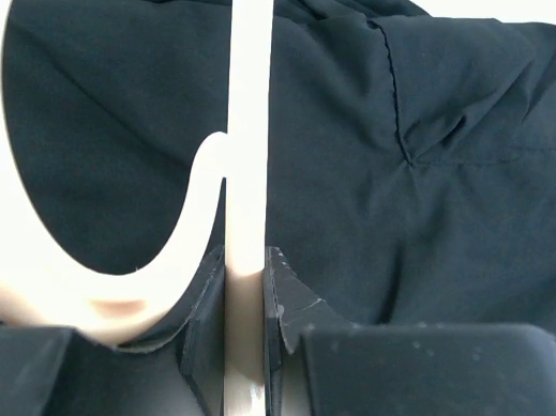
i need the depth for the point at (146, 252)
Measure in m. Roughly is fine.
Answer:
It's 0.20 m away.
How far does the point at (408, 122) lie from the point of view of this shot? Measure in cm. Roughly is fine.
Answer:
I'd say 23 cm.
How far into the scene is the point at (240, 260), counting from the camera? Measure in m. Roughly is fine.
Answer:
The point at (240, 260) sits about 0.12 m away.
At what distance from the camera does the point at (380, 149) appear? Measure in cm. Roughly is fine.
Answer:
23 cm or so.
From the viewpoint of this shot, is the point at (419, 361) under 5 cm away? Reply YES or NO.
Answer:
YES
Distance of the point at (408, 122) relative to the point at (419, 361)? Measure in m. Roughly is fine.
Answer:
Looks like 0.21 m.
